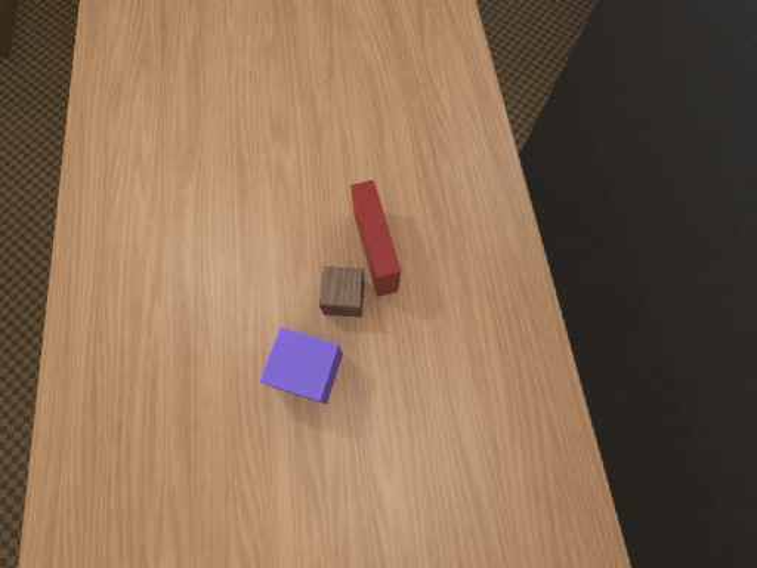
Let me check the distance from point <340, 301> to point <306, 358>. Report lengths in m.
0.069 m
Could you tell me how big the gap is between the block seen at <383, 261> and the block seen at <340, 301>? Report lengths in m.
0.009 m
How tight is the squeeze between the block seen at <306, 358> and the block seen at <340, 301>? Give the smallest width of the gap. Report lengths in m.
0.035 m
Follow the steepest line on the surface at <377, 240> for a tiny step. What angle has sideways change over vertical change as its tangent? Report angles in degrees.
90°
